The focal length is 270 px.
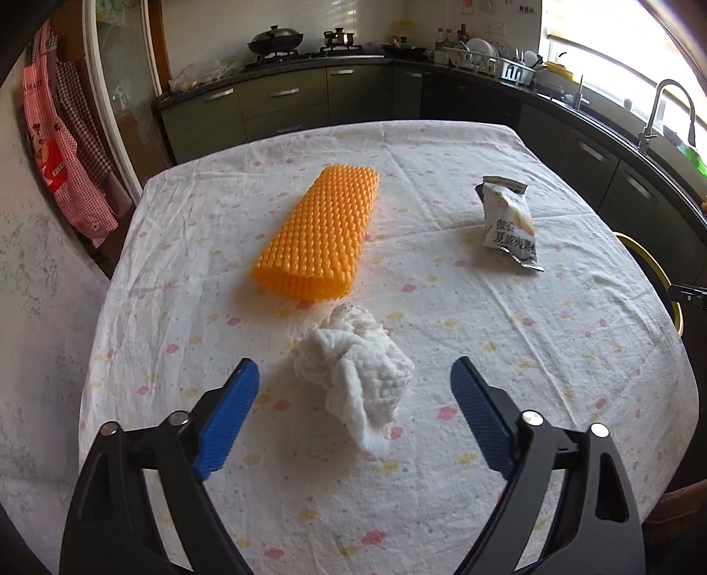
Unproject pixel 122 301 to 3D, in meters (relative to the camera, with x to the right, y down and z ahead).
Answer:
(-0.202, 0.009, 0.177)

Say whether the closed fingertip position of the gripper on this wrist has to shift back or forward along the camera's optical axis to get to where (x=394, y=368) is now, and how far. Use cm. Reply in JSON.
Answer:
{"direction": "back", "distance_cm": 2.1}

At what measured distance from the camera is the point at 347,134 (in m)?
0.321

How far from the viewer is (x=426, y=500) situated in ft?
0.325

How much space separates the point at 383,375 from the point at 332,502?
7.0 cm

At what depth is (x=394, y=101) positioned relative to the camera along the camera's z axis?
4.227ft

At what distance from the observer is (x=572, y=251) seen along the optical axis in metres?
0.203

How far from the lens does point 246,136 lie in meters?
1.171

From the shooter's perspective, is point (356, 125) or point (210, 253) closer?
point (210, 253)

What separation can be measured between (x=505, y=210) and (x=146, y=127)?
1308 millimetres

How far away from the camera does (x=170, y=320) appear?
0.166 meters

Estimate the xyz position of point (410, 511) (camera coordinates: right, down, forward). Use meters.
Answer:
(0.029, 0.105, 0.096)

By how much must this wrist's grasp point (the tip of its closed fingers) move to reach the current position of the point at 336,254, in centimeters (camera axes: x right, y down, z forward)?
(-0.8, -5.7, 3.0)

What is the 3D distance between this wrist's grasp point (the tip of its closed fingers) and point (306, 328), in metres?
0.043

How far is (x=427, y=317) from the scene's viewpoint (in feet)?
0.543

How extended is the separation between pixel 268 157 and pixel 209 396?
0.307 metres

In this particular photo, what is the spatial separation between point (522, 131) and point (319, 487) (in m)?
1.084

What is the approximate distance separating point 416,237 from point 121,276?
279mm

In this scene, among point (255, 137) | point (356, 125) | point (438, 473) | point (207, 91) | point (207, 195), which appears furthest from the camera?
point (255, 137)

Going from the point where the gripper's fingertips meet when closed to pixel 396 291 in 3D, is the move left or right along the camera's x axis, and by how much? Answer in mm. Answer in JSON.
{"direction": "right", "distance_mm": 30}

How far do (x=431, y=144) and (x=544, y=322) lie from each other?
0.968ft

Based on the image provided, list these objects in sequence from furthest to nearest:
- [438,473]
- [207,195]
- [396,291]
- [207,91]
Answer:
[207,91], [207,195], [396,291], [438,473]

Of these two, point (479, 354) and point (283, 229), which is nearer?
point (479, 354)

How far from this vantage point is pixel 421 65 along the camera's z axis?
0.948 m

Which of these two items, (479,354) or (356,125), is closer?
(479,354)

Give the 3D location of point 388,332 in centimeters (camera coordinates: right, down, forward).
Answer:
(2.3, 2.4, 16.0)

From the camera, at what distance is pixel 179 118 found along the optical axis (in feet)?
3.050
